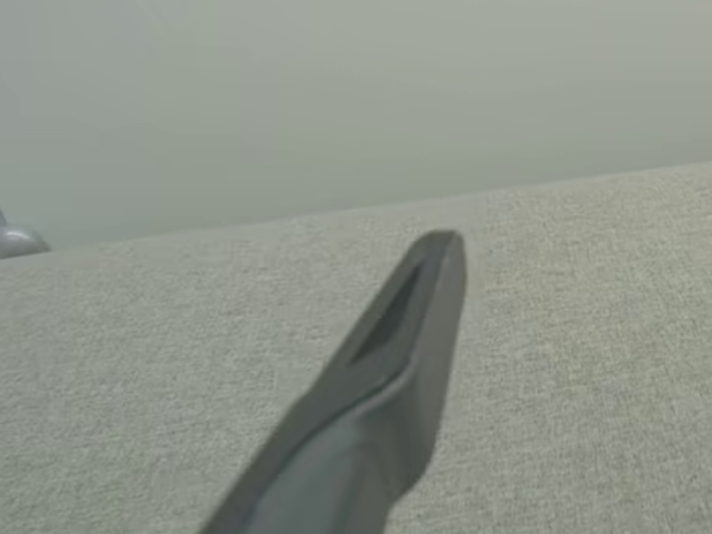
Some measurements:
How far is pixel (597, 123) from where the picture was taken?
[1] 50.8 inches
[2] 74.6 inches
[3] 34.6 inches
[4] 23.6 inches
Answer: [4]
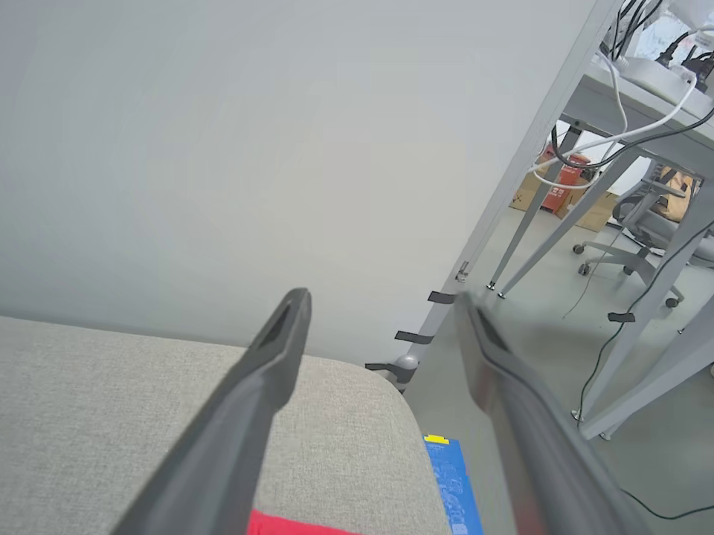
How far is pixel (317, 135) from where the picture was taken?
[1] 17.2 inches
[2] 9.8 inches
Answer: [1]
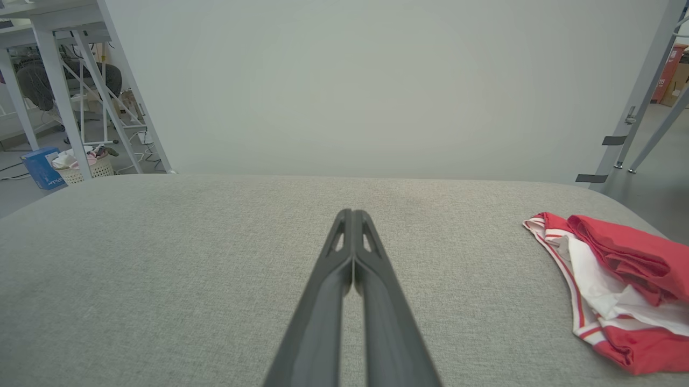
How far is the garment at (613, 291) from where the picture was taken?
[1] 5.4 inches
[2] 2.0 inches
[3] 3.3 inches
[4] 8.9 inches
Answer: [4]
